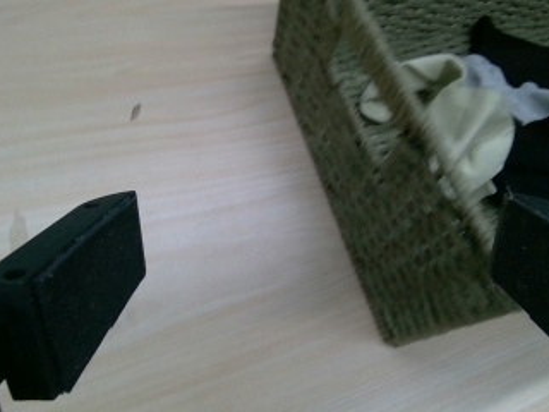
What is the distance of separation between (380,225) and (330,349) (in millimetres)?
84

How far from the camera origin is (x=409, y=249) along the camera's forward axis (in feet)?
0.62

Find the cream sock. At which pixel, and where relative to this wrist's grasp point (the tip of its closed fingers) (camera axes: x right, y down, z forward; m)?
(462,121), offset (0.116, -0.062, 0.143)

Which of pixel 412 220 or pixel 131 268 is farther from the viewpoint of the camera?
pixel 412 220

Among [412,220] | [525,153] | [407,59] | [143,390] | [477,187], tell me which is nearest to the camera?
[412,220]

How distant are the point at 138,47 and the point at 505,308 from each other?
1.038 feet

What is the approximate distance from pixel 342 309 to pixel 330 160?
0.330 feet

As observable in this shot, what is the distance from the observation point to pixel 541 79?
349 mm

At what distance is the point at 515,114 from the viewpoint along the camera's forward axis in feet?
0.99

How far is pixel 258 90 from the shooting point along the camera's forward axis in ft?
1.02

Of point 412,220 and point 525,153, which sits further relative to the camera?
point 525,153

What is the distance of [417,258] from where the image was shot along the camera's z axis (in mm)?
184

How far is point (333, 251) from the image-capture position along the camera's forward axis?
0.844 feet

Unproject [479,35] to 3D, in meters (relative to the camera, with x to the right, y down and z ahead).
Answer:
(0.207, -0.172, 0.363)

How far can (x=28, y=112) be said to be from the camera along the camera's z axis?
272mm

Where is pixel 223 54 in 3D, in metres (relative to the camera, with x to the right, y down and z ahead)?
(-0.043, -0.131, 0.323)

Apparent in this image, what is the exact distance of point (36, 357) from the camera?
0.204ft

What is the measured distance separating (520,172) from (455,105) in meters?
0.09
